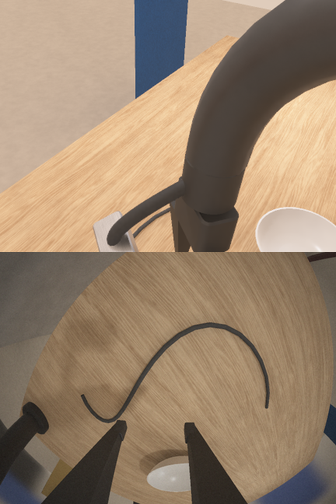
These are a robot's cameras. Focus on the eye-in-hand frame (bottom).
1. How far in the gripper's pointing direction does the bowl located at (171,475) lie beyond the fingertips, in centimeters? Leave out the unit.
7.7
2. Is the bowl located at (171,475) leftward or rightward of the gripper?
right
